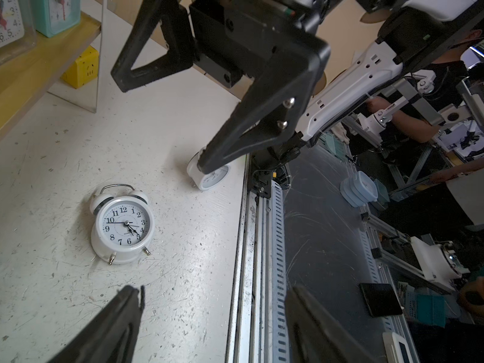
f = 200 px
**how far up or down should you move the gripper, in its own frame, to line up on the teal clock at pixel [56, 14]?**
Up 0.142 m.

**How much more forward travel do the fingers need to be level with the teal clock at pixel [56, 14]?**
0.217 m.

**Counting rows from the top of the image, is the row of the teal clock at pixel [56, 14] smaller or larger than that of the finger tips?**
Smaller.

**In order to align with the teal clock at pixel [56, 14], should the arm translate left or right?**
Left.

